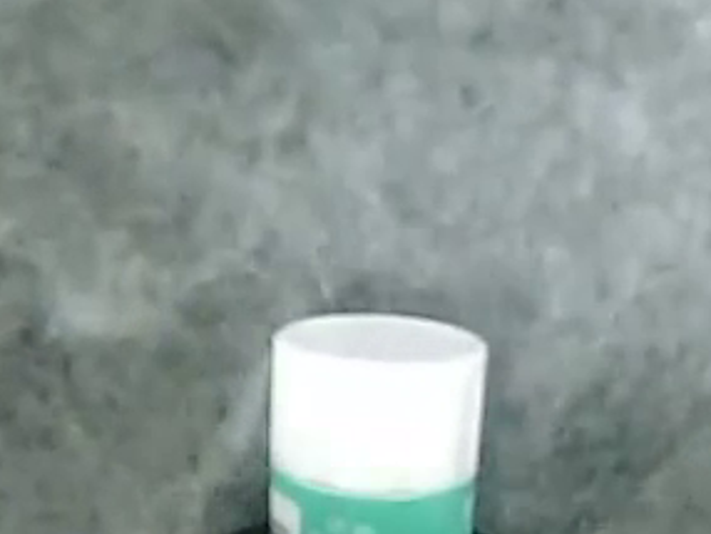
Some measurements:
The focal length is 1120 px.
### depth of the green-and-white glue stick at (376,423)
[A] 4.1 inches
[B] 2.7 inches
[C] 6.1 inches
A

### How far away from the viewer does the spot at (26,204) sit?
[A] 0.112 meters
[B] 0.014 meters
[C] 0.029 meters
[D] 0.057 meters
A

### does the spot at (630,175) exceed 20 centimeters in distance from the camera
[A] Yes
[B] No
B

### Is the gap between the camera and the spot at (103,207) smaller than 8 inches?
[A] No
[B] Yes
B

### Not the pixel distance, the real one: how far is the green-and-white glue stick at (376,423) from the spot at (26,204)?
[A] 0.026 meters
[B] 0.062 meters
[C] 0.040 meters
C

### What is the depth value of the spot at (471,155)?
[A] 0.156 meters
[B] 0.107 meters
B

